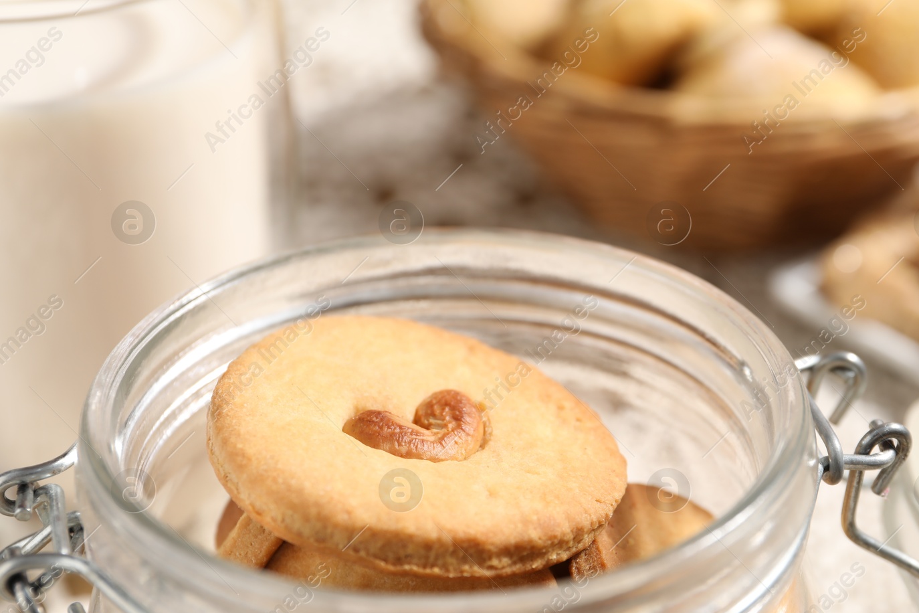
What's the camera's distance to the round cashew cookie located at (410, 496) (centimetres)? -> I'd estimate 19.9 cm.
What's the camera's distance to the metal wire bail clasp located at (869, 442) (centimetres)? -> I'd estimate 22.7 cm.
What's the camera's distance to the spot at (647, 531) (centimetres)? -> I'd estimate 22.6 cm.
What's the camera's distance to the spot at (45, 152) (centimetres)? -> I'd estimate 29.8 cm.
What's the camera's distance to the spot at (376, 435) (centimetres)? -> I'd estimate 21.3 cm.
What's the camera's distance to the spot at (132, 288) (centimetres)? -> I'd estimate 31.7 cm.
